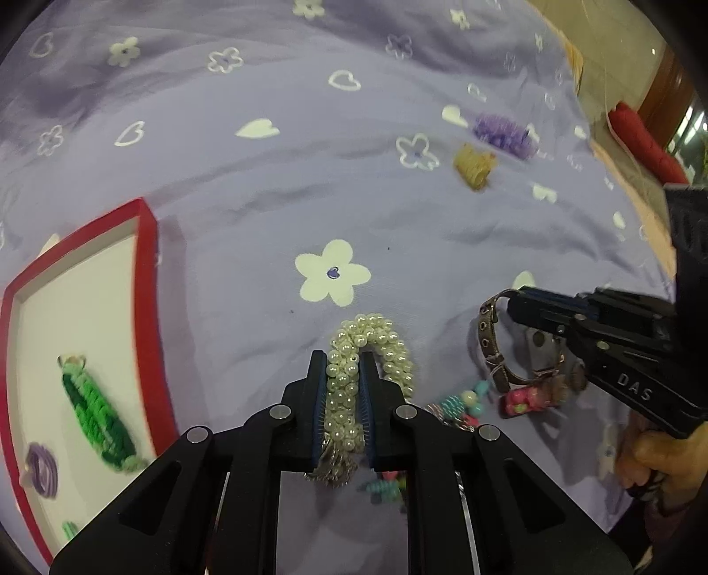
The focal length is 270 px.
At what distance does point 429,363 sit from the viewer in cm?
14.2

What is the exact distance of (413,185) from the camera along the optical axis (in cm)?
19.8

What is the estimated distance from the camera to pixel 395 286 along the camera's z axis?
0.524 feet

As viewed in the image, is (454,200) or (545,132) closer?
(454,200)

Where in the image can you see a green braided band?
(98, 416)

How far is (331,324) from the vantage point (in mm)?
147

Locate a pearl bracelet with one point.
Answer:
(343, 382)

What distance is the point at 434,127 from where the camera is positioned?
25.0cm

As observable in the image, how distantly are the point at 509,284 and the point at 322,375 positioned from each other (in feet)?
0.50

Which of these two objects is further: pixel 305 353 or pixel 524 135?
pixel 524 135

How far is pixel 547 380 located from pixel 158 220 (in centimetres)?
29.1

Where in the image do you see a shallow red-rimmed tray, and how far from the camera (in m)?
[146, 274], 0.134 m

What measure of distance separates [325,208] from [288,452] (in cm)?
15.1

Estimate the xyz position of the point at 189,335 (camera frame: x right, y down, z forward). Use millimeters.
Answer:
(-86, 25, 137)

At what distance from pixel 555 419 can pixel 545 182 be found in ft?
0.81

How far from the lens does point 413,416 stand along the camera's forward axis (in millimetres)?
75

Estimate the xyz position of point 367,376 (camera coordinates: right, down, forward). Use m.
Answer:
(0.010, 0.032, 0.101)

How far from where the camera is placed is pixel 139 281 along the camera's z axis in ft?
0.41

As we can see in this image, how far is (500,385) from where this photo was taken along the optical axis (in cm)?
13.4

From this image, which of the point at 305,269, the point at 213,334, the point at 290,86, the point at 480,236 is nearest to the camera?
the point at 213,334
